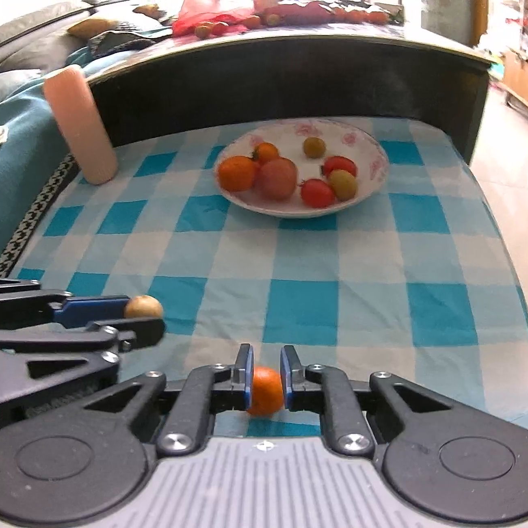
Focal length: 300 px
Once the picture is given a quarter turn to the right, is the tomato seen at (336,162) positioned lower or higher than the small orange seen at (236,173)? Lower.
From the camera's spot, on which side of the small orange seen at (236,173) should I tell someone to look for the green-yellow fruit seen at (342,182), left or right? Right.
To put the white flowered plate seen at (345,140) dead centre, is aiming the camera a bit more to the right the correct fix? Yes.
